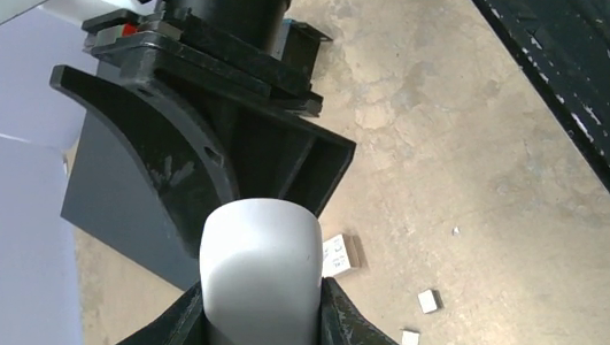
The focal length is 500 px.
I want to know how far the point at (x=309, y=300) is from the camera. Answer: Seen from the camera, the point at (x=309, y=300) lies at a depth of 11.4 cm.
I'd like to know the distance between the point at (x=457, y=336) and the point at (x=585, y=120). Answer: The actual distance between the point at (x=457, y=336) and the point at (x=585, y=120) is close to 16.7 cm.
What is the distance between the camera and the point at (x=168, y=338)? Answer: The camera depth at the point at (x=168, y=338) is 9.5 cm.
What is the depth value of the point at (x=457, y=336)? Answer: The distance between the lens and the point at (x=457, y=336) is 34.5 cm.
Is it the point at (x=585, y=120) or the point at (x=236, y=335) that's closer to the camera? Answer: Of the point at (x=236, y=335) and the point at (x=585, y=120), the one nearer the lens is the point at (x=236, y=335).
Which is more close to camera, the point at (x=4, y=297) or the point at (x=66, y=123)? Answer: Of the point at (x=4, y=297) and the point at (x=66, y=123), the shallower in depth is the point at (x=4, y=297).
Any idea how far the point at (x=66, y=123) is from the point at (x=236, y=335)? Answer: The segment joining the point at (x=66, y=123) and the point at (x=236, y=335) has a length of 91.5 cm.
